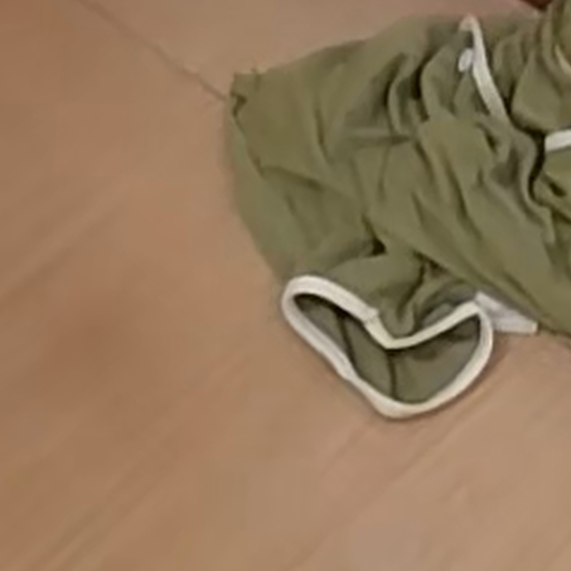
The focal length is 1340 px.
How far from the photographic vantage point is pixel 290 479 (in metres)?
0.598

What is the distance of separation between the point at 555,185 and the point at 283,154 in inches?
5.60

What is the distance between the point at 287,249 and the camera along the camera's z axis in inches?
26.14

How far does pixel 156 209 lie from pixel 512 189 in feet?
0.610

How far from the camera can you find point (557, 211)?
2.063 ft

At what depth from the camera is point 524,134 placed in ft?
2.160

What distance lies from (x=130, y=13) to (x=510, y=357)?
30.7 cm

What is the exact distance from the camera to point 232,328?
0.649m

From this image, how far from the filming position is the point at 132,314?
661 millimetres

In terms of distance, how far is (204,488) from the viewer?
0.599 metres

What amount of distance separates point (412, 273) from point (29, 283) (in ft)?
0.630

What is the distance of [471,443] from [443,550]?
0.054m

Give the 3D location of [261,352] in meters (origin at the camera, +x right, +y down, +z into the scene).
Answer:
(-0.011, 0.032, 0.639)

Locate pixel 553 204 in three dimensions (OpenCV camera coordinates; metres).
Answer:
(0.127, -0.039, 0.629)

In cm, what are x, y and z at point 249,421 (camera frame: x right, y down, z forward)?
(-1.6, 6.3, 61.8)

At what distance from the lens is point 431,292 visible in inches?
24.74

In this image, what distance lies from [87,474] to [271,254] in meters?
0.141

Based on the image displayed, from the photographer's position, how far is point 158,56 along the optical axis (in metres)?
0.758
